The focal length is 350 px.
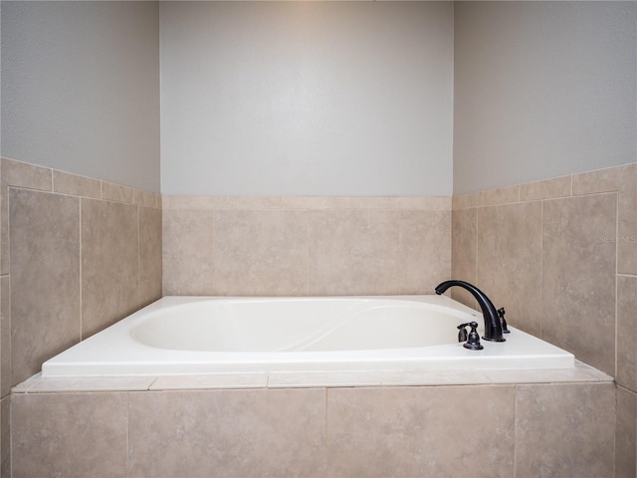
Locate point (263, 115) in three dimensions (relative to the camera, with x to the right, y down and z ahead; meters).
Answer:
(-0.32, -0.71, 2.03)

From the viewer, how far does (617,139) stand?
989mm

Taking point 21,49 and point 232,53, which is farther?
point 232,53

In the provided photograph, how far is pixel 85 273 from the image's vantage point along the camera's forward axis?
127 cm

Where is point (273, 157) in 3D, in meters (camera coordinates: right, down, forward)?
(-0.26, -0.47, 2.04)

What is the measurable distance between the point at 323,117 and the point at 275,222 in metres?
0.67

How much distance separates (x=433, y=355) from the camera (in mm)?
1043

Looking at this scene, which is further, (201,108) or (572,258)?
(201,108)

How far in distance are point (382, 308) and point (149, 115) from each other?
1.59 m

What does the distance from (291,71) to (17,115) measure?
1.41 metres

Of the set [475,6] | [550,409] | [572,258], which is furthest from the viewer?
[475,6]

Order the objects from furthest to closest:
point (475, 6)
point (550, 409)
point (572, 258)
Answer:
point (475, 6) > point (572, 258) > point (550, 409)

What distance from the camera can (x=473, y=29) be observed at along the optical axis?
6.07 ft

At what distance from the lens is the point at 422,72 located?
2.08 metres

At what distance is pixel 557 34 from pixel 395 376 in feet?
4.19

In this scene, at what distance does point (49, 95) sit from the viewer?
3.56 ft

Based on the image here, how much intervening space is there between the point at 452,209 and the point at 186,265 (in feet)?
5.18

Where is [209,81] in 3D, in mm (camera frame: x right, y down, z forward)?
(-618, -894, 2010)

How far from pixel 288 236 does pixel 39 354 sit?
1.24m

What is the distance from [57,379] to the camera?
3.08 feet

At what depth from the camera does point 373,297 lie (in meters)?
2.03

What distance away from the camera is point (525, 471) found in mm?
928

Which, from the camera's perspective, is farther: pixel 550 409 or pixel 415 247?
pixel 415 247
